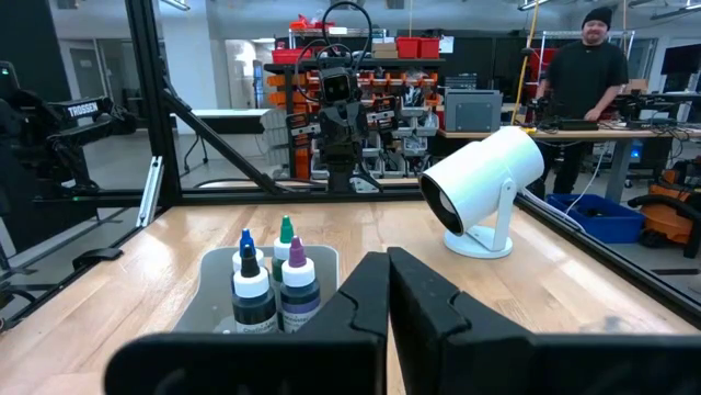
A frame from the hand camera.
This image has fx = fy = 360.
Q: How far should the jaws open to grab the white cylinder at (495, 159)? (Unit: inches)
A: 3.4 in, roughly.
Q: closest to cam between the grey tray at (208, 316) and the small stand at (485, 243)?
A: The grey tray is closer to the camera.
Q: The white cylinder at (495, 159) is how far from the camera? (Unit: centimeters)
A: Depth: 48.2 cm.
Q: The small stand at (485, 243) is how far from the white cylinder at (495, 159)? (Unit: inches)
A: I'd say 5.0 in.
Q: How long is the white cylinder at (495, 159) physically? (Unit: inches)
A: It comes to about 6.7 in.
